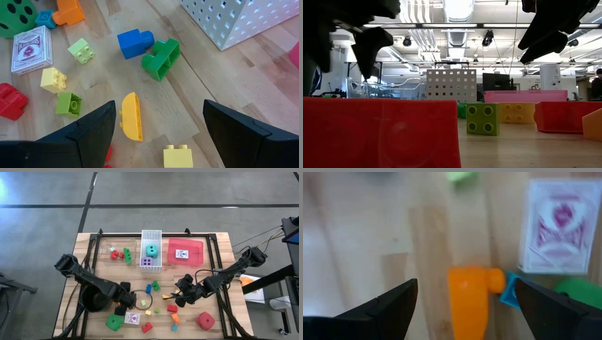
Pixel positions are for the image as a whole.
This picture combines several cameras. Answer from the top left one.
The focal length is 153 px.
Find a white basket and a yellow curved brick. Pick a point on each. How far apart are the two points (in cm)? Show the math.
White basket: at (233, 18), depth ≈ 19.6 cm
Yellow curved brick: at (131, 116), depth ≈ 19.8 cm
Offset in the image plane ≈ 18.3 cm
Depth offset = 19.8 − 19.6 = 0.2 cm
Total distance = √(offset in the image plane² + depth offset²) = √(18.3² + 0.2²) = 18.3 cm
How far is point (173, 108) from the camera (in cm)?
22.8
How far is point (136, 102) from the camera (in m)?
0.214
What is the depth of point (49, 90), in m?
0.250
